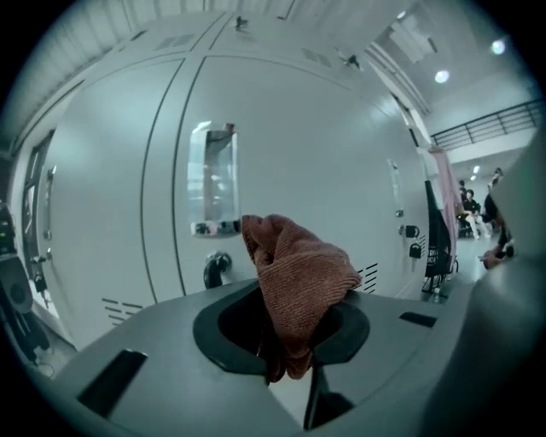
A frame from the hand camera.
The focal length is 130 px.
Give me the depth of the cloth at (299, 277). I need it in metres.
0.073 metres

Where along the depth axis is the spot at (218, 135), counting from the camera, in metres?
0.101 metres

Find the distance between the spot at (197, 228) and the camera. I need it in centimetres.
9.5 centimetres

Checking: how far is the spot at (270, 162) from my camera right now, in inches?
4.5 inches

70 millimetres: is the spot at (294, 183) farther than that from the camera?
yes

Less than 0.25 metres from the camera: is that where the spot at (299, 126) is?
yes

